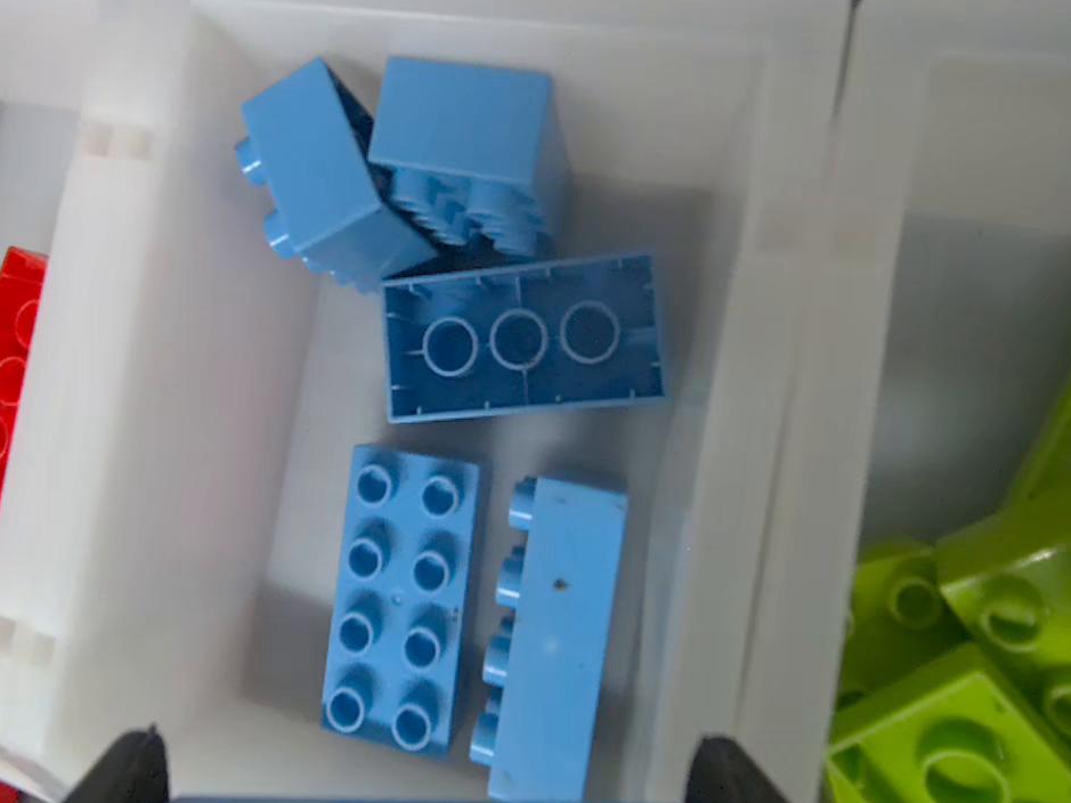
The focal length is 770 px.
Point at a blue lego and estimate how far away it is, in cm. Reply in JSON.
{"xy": [332, 226], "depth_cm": 14.4}
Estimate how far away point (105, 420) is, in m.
0.139
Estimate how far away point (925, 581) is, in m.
0.147
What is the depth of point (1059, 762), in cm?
12.5
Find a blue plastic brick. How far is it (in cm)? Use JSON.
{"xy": [537, 335], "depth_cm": 17.6}
